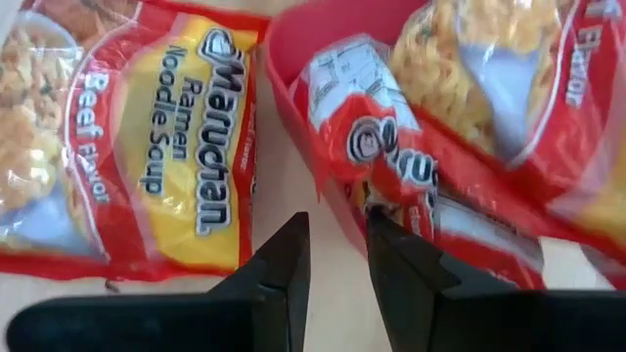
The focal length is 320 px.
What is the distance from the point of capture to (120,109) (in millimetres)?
127

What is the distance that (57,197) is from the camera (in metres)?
0.119

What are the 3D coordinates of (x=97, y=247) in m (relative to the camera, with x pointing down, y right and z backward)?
(0.027, -0.082, -0.121)

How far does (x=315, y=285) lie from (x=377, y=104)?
4.73 inches

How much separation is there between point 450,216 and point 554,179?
29mm

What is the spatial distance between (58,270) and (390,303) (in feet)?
0.407

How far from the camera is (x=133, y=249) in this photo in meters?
0.125

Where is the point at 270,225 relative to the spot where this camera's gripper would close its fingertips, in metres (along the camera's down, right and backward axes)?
(0.008, -0.034, -0.068)

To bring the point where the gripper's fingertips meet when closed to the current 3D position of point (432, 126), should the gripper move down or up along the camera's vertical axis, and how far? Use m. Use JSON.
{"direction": "up", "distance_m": 0.034}

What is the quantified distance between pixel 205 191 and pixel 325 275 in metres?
0.084

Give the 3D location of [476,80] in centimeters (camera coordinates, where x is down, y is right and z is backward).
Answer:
(-2.7, 4.7, -9.0)

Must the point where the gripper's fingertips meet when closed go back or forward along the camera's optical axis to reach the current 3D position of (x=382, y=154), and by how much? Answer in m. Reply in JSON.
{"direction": "back", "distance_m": 0.019}

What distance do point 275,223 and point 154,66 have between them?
0.096 metres

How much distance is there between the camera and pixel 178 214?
5.14 inches

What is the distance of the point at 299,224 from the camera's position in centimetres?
9.4

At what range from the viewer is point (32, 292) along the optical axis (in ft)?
0.506

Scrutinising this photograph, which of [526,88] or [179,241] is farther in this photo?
[179,241]

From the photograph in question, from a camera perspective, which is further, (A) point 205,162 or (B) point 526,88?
(A) point 205,162

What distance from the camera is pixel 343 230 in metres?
0.184

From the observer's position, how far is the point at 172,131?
5.31 inches

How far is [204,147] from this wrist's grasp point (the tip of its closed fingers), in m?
0.073

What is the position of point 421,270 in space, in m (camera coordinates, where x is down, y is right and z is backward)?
(0.020, 0.023, -0.069)

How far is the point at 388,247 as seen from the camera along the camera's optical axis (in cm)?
8.4

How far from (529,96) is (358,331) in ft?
0.485
